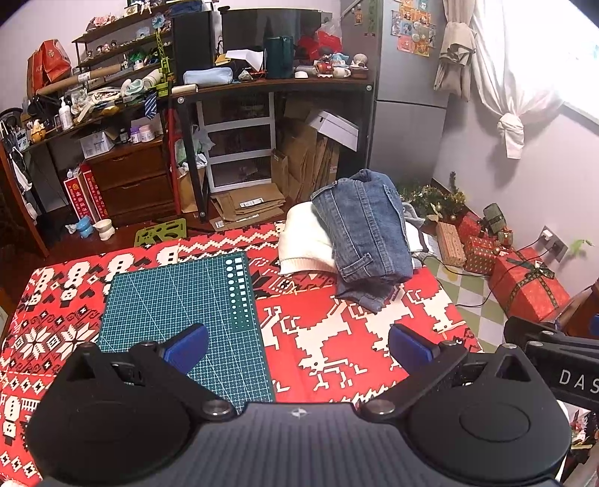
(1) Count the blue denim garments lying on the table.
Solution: There is one blue denim garment on the table.
(2) How far do you reckon point (204, 184) is from the green cutting mat at (187, 311)? Reply in plain English.
Solution: 53.0 inches
(3) Distance of the red patterned tablecloth at (355, 337) from the lens? Reply in plain English.
Solution: About 16.3 inches.
(4) please estimate depth for the green cutting mat at (187, 311)
Reply in plain English.
Solution: Somewhere near 17.8 inches.
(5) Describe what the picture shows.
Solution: A black gripper with blue pads faces a table with a red and white patterned cloth, a green gridded cutting mat and a small pile of clothes, in a cluttered room with shelves, a desk, a grey fridge and wrapped gifts by the wall.
